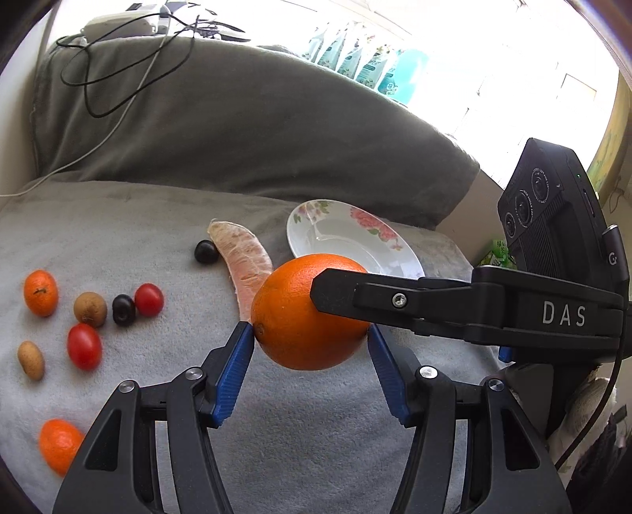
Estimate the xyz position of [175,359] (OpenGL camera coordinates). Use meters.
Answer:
(-0.096, -0.068, -0.144)

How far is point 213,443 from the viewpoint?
0.368 ft

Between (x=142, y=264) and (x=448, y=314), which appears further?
(x=142, y=264)

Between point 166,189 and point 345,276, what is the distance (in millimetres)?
268

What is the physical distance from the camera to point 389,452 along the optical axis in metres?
0.141

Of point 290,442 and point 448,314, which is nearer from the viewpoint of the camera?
point 448,314

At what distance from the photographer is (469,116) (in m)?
1.061

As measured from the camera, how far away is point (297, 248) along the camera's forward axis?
0.783ft

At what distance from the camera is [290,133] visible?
0.294 meters

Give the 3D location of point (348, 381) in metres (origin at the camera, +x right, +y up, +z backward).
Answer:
(0.030, -0.097, -0.182)

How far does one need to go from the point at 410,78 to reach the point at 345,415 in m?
0.764

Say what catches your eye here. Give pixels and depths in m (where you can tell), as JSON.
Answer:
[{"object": "dark grape", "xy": [124, 310], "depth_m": 0.136}, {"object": "grey cushion", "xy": [316, 435], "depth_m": 0.139}, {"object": "peeled pomelo segment", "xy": [245, 261], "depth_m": 0.208}, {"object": "mandarin", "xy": [40, 292]}]

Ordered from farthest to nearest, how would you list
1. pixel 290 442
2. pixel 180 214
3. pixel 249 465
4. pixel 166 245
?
pixel 180 214, pixel 166 245, pixel 290 442, pixel 249 465

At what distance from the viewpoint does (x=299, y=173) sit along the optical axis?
344 millimetres

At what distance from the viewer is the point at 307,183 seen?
14.19 inches

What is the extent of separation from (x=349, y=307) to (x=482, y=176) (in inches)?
22.67

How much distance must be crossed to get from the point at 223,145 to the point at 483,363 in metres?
0.453

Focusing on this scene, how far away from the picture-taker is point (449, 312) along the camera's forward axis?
61 millimetres
